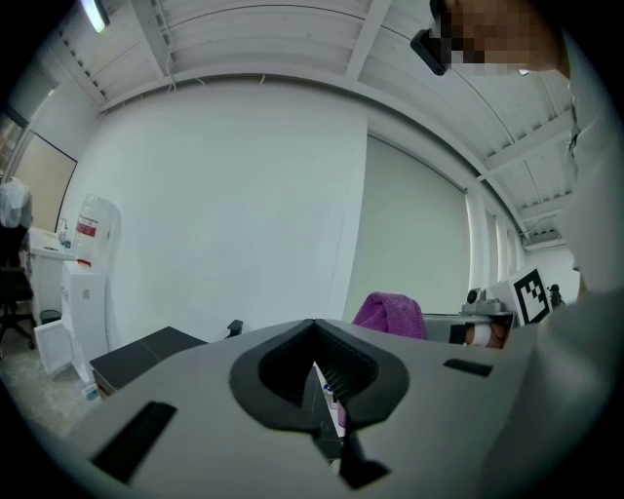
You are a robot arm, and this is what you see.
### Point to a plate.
Plate not visible

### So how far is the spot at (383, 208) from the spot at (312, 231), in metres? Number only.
0.658

